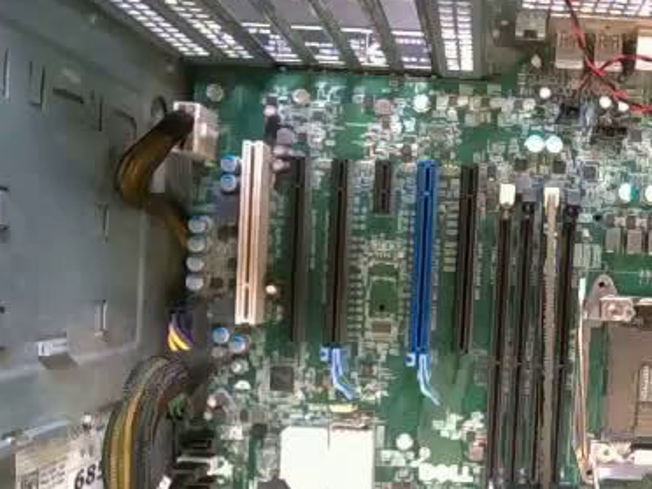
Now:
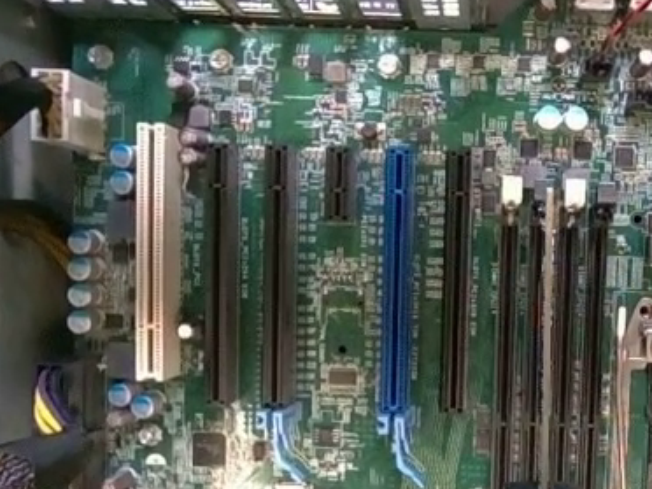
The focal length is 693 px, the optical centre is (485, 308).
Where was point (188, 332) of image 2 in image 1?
[273, 290]
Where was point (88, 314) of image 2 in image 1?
[201, 276]
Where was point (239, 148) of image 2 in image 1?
[311, 159]
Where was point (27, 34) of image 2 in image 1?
[168, 76]
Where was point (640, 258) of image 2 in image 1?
[599, 246]
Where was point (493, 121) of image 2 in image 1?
[495, 145]
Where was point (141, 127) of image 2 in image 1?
[245, 143]
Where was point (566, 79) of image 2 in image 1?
[548, 116]
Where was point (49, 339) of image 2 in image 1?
[171, 294]
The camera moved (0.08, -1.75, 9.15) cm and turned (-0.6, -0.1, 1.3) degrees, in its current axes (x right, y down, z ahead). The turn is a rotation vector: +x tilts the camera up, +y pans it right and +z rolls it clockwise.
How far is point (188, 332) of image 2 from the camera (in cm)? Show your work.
Match in image 1: (273, 290)
Lens distortion: small
With the camera's turn undone = (273, 290) rotated by (0.6, 0.1, -1.3) degrees = (274, 288)
Parallax in x = 274 - 188 = 86 px
Pixels from centre = 274 - 485 = -211 px
Depth = (focal length * move right - pixels from centre * move ahead) / parallax = (693 * 0.08 - (-211) * 9.15) / 86 = (55.44 - (-1930.65)) / 86 = 1986.09 / 86 = 23.1 cm
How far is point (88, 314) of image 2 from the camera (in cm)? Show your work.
Match in image 1: (201, 276)
Lens distortion: small
With the camera's turn undone = (201, 276) rotated by (0.6, 0.1, -1.3) degrees = (202, 275)
Parallax in x = 202 - 88 = 114 px
Pixels from centre = 202 - 485 = -283 px
Depth = (focal length * move right - pixels from centre * move ahead) / parallax = (693 * 0.08 - (-283) * 9.15) / 114 = (55.44 - (-2589.45)) / 114 = 2644.89 / 114 = 23.2 cm
